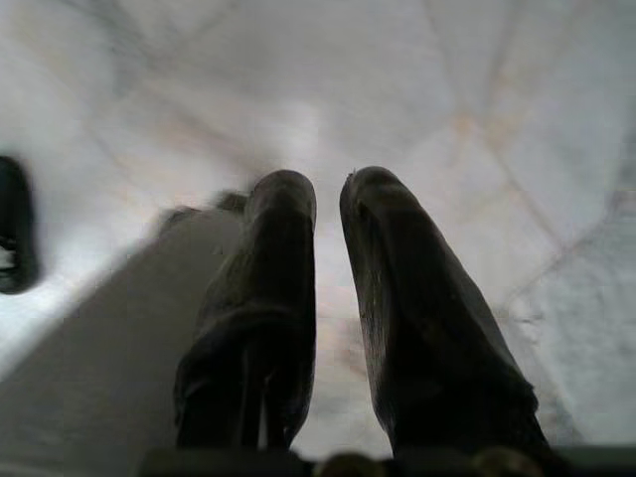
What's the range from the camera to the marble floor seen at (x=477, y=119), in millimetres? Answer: Looks like 626 mm.
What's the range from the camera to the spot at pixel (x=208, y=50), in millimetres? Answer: Looks like 581 mm.
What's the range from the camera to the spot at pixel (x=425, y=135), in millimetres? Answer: Looks like 622 mm.
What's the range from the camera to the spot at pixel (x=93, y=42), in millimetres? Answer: Looks like 562 mm.
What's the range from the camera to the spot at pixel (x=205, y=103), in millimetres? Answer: Looks like 596 mm.
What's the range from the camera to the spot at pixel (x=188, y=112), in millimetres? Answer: Looks like 596 mm.
